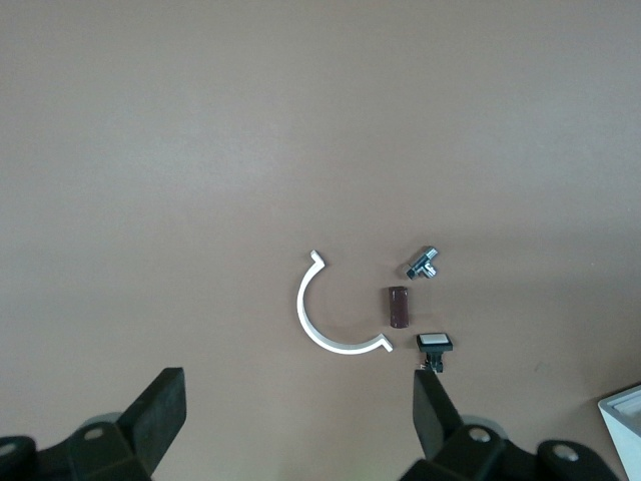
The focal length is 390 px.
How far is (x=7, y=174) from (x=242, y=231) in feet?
1.30

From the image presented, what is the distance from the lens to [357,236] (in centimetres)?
61.5

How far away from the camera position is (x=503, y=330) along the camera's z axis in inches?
24.60

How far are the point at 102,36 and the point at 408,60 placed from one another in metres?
0.47

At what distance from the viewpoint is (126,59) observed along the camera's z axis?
0.59 metres

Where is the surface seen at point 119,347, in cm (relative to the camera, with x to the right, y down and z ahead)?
(-34.9, 17.5, 65.9)

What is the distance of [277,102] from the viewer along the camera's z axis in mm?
592

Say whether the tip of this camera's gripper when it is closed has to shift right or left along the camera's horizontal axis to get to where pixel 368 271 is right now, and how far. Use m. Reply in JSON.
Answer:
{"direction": "right", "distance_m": 0.081}

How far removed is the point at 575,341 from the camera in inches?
24.50

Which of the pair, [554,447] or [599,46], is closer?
[554,447]

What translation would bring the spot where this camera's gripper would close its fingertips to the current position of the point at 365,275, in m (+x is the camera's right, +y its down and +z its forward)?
(0.076, -0.014, 0.458)

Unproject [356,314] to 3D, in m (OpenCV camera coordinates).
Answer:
(0.053, 0.113, 0.632)

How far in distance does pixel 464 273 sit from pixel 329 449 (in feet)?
1.25

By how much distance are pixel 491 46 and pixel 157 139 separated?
52.5cm

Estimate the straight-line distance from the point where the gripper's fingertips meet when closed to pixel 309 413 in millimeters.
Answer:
545

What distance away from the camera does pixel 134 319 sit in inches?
25.63

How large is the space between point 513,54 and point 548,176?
18.9 centimetres

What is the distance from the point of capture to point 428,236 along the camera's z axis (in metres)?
0.61

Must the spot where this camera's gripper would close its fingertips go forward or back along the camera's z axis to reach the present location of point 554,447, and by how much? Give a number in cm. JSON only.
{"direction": "back", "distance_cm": 6.6}

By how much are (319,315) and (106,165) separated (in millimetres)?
418

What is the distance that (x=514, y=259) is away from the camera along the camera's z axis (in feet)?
2.00

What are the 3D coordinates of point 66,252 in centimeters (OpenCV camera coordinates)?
(-42.7, 1.2, 64.0)

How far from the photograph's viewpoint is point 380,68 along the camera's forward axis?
1.899 feet

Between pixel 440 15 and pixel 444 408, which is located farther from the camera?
pixel 440 15

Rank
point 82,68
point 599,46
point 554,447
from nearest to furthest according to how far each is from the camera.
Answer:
point 554,447 < point 599,46 < point 82,68

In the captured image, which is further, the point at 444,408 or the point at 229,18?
the point at 229,18

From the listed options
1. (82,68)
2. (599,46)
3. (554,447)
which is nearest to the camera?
(554,447)
